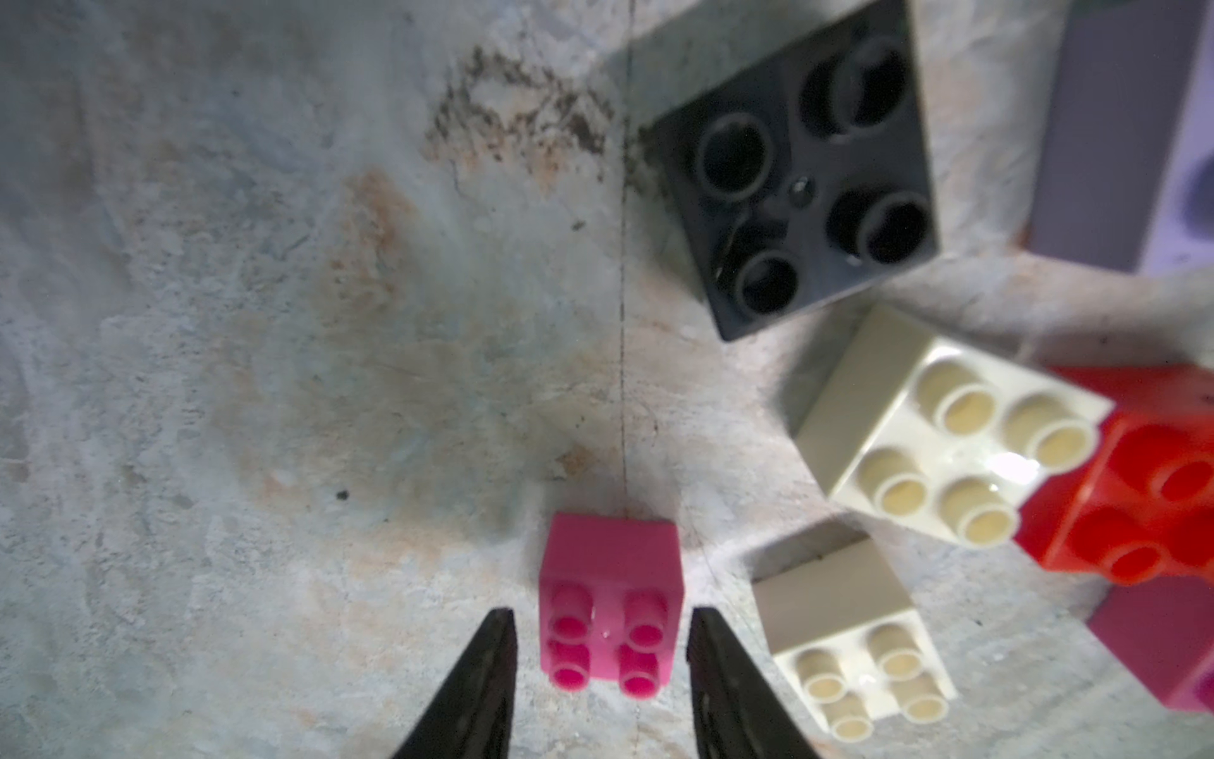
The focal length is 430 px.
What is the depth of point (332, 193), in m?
0.082
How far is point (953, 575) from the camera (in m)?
0.107
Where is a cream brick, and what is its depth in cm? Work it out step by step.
Pixel: (846, 632)
Edge pixels: (787, 681), (920, 616)
Size in the image = sqrt((920 - 787)**2 + (681 - 616)**2) = 148 px
Actual size ~ 3.2 cm
Depth = focal length * actual size / size in the image = 430 * 3.2 / 148 = 9.3 cm
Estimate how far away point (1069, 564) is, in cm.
7.9
